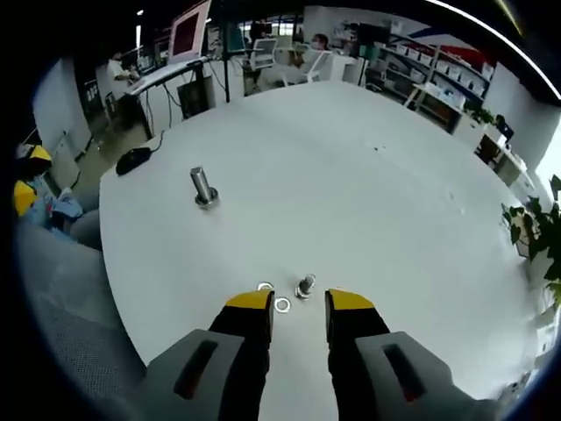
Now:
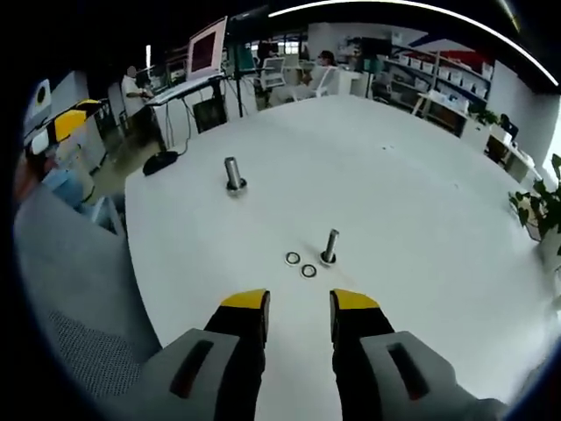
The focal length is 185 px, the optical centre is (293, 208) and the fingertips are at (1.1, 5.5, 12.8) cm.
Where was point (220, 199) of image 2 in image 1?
[189, 212]
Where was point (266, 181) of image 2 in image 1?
[241, 189]
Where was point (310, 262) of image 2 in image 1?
[285, 294]
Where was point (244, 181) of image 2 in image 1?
[214, 192]
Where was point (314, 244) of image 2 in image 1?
[289, 271]
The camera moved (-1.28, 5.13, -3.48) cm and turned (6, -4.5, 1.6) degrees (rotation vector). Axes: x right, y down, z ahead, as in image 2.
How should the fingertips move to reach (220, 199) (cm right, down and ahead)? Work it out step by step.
Match in image 1: (189, 212)
Lens distortion: significant, but it mostly cancels in the depth
Without the rotation = (189, 212) rotated by (-6, 4.5, -1.6) degrees = (207, 234)
Disparity in y = 234 - 199 = 35 px
Pixels from centre = 234 - 208 = 26 px
Depth = (focal length * move down - pixels from centre * move ahead) / disparity = (185 * 5.13 - 26 * (-3.48)) / 35 = (949.05 - (-90.48)) / 35 = 1039.53 / 35 = 29.7 cm
Right of the camera ~ -12.5 cm
Down from the camera ~ -1.6 cm
From the fingertips = (right, down, depth) - fingertips = (-12.5, -1.6, 29.7) - (1.1, 5.5, 12.8) = (-13.6, -7.1, 16.9) cm
Would closing now pinch that exact spot? no
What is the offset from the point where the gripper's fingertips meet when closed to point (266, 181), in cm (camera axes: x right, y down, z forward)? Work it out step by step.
Match in image 1: (241, 189)
Lens distortion: small
Without the rotation = (241, 189) rotated by (-6, 4.5, -1.6) degrees = (256, 210)
Disparity in y = 210 - 181 = 29 px
Pixels from centre = 210 - 208 = 2 px
Depth = (focal length * move down - pixels from centre * move ahead) / disparity = (185 * 5.13 - 2 * (-3.48)) / 29 = (949.05 - (-6.96)) / 29 = 956.01 / 29 = 33.0 cm
Right of the camera = (x - centre x) * depth / focal length = (266 - 293) * 33.0 / 185 = -4.8 cm
Down from the camera = (y - centre y) * depth / focal length = (181 - 208) * 33.0 / 185 = -4.8 cm
From the fingertips = (right, down, depth) - fingertips = (-4.8, -4.8, 33.0) - (1.1, 5.5, 12.8) = (-5.9, -10.3, 20.2) cm
Would closing now pinch that exact spot? no
